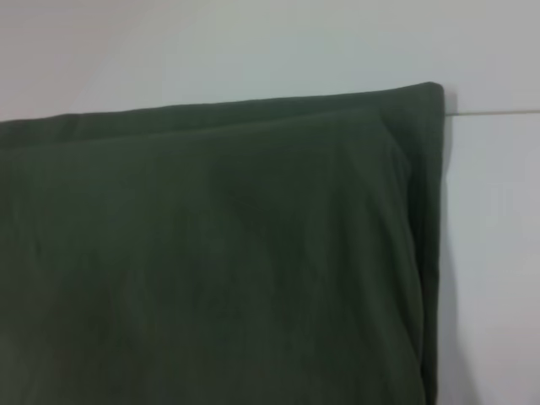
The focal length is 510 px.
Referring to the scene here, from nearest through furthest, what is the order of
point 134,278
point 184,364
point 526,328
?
point 526,328
point 184,364
point 134,278

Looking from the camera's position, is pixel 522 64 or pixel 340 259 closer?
pixel 340 259

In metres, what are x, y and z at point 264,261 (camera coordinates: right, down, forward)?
(-0.006, 0.033, 0.293)

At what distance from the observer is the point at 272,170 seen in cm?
32.5

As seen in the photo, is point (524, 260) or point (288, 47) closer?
point (524, 260)

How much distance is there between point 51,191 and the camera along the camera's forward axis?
0.379 meters

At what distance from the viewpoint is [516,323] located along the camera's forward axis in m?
0.240

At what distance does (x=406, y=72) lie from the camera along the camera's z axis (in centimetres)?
34.7

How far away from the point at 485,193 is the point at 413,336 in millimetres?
91

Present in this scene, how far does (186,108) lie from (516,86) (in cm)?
22.8

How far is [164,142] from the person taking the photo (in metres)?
0.375

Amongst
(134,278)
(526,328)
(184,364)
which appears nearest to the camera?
(526,328)

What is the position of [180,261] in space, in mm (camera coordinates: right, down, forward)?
(-57, 35, 309)

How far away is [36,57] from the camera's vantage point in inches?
19.34

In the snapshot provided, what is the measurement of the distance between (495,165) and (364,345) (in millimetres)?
127

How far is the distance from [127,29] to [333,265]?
32.3cm

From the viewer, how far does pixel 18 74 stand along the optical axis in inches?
19.05

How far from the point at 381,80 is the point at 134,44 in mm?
232

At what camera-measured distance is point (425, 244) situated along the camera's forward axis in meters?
0.274

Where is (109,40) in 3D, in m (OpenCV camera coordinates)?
(-0.152, -0.150, 0.473)

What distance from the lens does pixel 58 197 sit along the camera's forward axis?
37.4 centimetres

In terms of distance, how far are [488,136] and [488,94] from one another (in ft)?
0.111

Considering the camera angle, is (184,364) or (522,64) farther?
(522,64)
